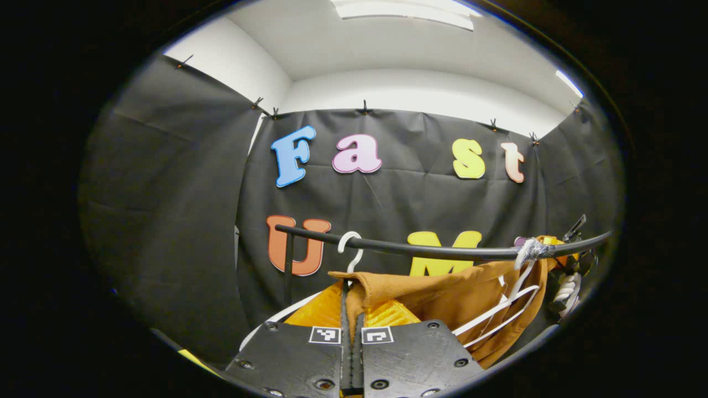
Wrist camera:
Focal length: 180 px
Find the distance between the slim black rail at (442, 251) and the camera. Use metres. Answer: 0.172 metres
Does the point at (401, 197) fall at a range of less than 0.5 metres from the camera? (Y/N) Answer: N
